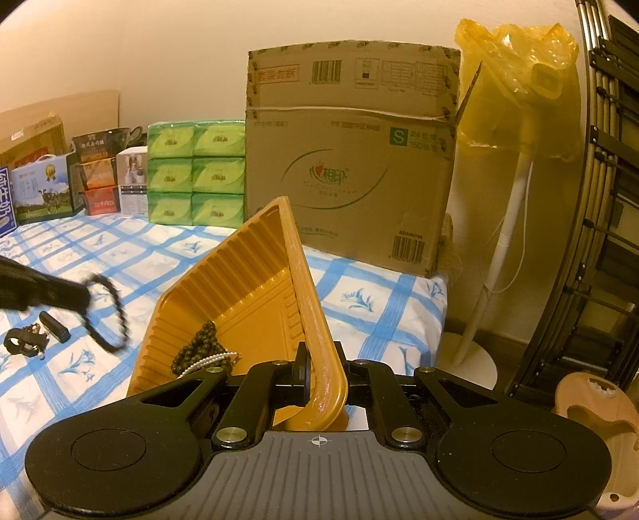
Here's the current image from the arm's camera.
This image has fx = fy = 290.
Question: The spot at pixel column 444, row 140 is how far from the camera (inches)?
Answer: 15 inches.

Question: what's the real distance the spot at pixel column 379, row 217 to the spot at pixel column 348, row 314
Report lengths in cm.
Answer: 19 centimeters.

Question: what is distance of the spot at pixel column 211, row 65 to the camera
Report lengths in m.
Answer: 1.05 meters.

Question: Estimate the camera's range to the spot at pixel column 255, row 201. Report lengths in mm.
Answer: 601 millimeters.

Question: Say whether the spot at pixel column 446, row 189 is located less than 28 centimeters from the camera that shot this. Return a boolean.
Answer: False

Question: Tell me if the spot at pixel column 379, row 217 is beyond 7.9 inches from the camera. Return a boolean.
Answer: True

